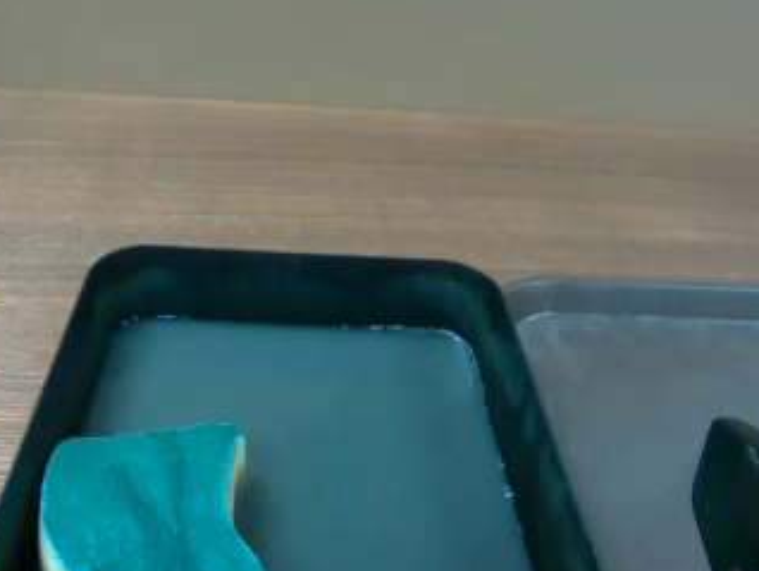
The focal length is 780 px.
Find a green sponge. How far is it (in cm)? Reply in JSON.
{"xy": [149, 555], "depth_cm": 23.6}
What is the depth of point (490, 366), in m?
0.345
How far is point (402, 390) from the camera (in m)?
0.344
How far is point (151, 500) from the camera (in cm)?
25.3
